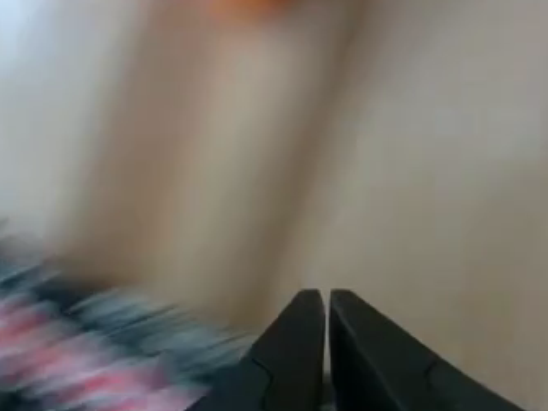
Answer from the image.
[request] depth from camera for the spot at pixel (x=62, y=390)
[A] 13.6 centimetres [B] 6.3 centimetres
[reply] A
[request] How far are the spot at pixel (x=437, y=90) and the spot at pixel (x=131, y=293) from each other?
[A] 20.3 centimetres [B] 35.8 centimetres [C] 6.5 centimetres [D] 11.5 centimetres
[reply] D
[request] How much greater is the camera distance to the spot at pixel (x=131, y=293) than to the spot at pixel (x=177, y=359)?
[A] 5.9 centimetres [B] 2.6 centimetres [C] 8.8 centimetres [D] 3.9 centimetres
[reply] D
